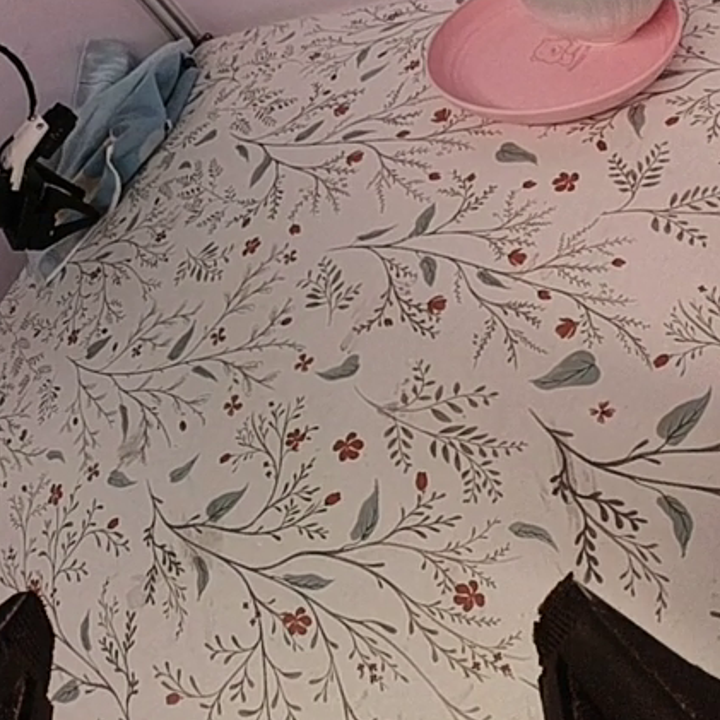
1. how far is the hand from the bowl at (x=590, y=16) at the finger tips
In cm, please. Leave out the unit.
37.6
